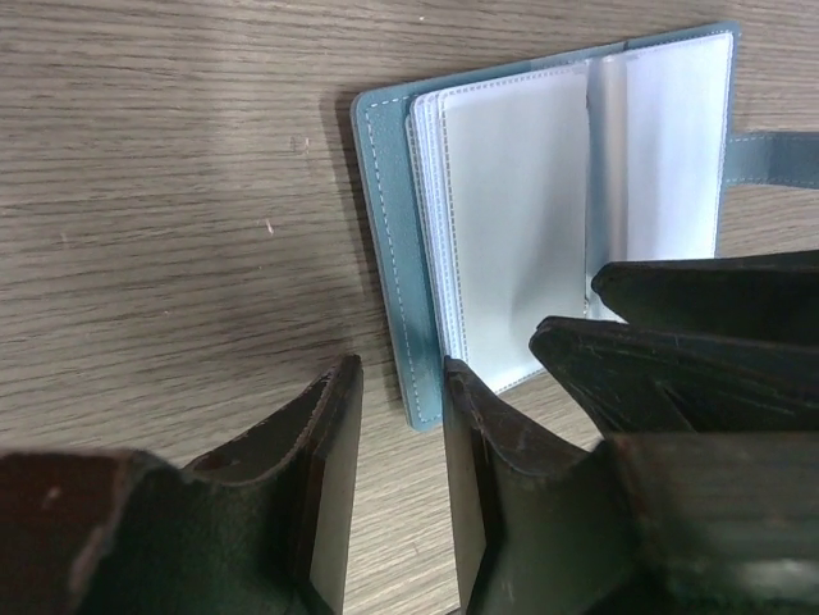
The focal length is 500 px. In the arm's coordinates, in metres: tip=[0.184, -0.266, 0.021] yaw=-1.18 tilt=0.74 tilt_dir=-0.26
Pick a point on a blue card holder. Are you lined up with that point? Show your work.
Blue card holder: at (783, 159)
Going straight down, the gripper lands at: (396, 369)
Gap right in the picture: about 0.169 m
Gap up in the picture: about 0.060 m
Picture right, in the arm's axes = (cos(yaw), sin(yaw)) = (cos(-1.18), sin(-1.18)) = (0.381, -0.925)
Picture up, in the arm's axes = (-sin(yaw), cos(yaw)) = (0.925, 0.381)
Move = gap right * picture right + gap up * picture up = 0.169 * (0.381, -0.925) + 0.060 * (0.925, 0.381) = (0.120, -0.133) m
New position = tip + move = (0.184, -0.266) + (0.120, -0.133) = (0.304, -0.399) m
Distance to move = sqrt(0.120^2 + (-0.133)^2) = 0.179 m
Lined up (within 0.02 m)? 0.179 >= 0.02, so no
